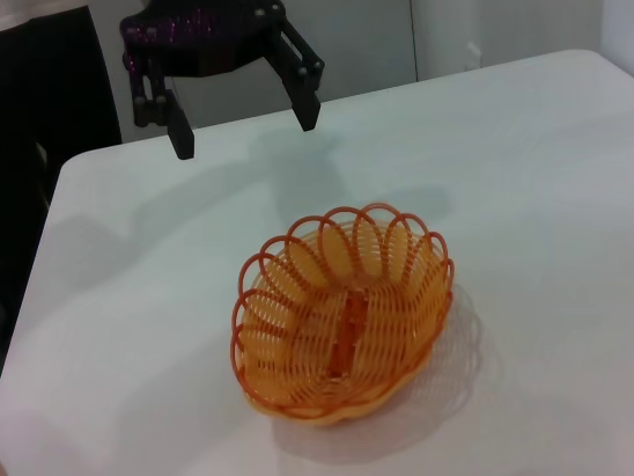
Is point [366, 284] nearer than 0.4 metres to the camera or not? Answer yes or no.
No.
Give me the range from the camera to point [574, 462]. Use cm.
About 37.8 centimetres.
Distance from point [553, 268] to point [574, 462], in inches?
About 6.6 inches.
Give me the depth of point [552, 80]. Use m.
About 0.754 metres.
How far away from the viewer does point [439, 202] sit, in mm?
About 596 millimetres.
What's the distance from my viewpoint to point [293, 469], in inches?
About 15.7 inches.
